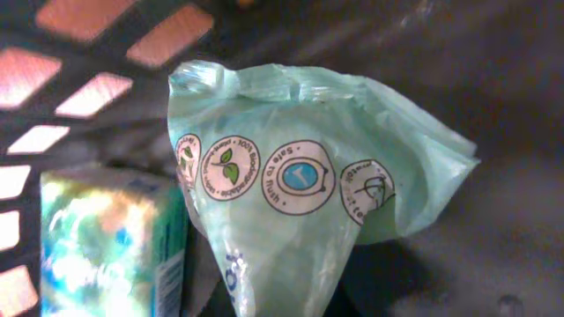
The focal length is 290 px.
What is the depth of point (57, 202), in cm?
10.2
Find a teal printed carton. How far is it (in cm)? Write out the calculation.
Location: (107, 238)
Opposite edges: (40, 242), (186, 242)
Size in pixels = 186 - 40 = 146 px
Actual size ≈ 5.3 cm
Depth = focal length · actual size / size in pixels = 290 · 5.3 / 146 = 10.5 cm
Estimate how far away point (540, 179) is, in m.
0.079
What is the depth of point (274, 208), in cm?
7.4
